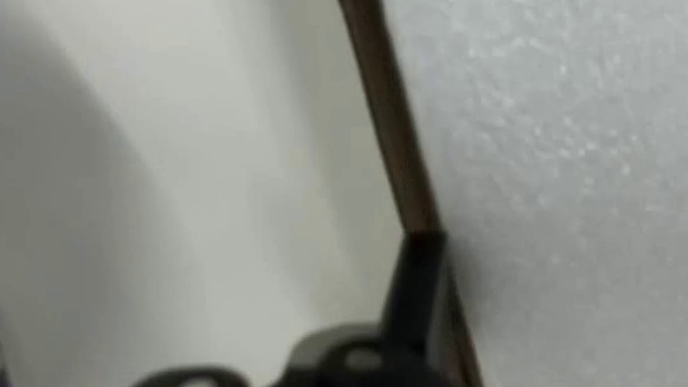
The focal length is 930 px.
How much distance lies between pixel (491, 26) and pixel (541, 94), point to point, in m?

0.015 m

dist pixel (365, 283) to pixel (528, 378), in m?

0.056 m

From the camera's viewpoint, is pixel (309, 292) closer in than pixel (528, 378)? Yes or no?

No

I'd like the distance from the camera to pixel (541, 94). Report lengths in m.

0.160 m

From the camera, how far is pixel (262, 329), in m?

0.220 m

